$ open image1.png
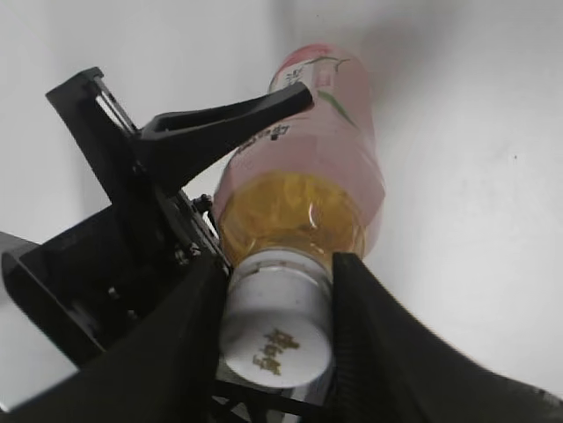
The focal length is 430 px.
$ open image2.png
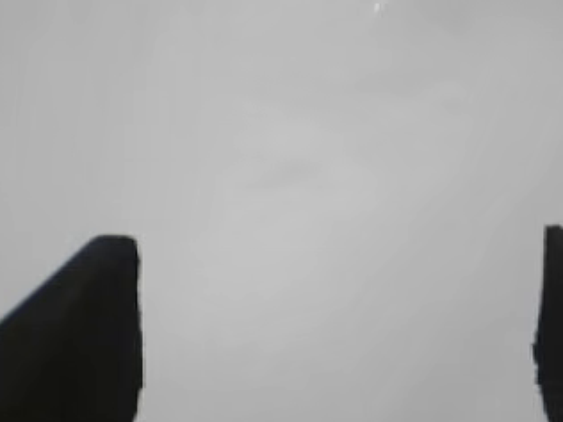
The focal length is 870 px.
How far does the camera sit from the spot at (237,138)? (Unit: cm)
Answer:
26.5 cm
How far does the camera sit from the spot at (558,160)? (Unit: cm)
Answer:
23.5 cm
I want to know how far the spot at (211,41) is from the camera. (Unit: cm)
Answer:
25.3 cm
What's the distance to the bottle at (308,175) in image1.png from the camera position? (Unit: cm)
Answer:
13.3 cm
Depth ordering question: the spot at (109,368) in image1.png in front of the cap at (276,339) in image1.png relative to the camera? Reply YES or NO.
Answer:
YES
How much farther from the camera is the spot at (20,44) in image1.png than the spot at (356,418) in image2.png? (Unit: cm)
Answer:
17.6 cm
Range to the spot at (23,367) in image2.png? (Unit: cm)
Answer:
8.9 cm
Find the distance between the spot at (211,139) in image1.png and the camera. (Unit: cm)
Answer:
17.3 cm
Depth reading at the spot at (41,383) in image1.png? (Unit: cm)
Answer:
12.1 cm
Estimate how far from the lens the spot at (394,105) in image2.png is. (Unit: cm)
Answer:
24.3 cm
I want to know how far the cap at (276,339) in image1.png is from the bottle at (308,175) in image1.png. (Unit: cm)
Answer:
5.1 cm
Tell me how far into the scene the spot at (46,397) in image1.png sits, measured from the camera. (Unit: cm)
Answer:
6.1 cm
